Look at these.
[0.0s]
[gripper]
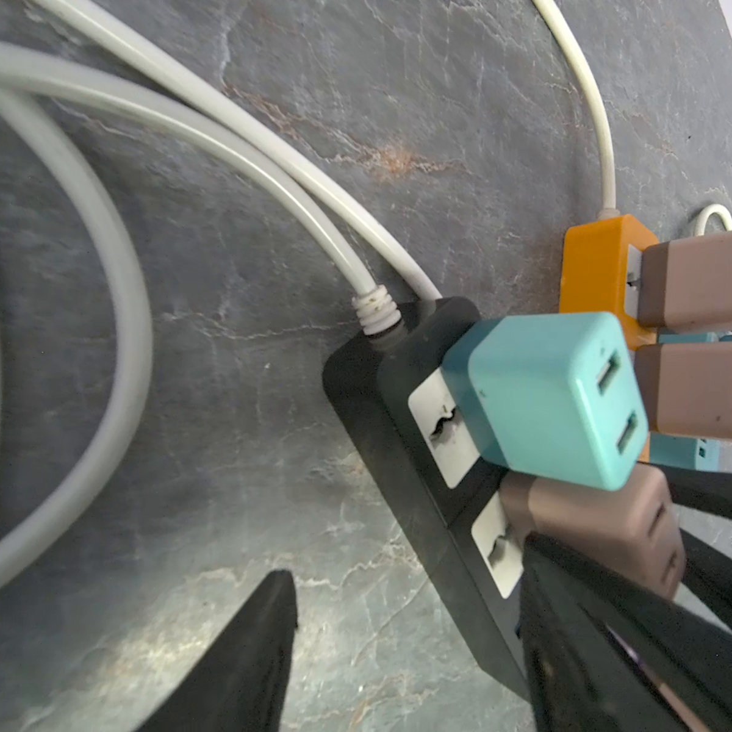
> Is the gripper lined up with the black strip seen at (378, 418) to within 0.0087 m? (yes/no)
No.
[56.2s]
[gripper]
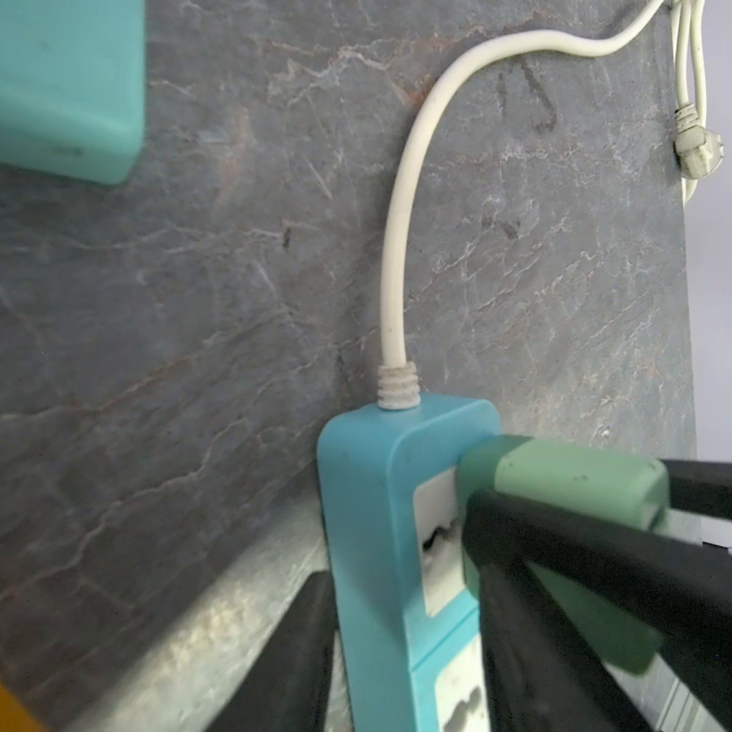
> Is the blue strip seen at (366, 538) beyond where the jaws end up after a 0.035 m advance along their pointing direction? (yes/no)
No.
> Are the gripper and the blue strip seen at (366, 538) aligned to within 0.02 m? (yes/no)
Yes.
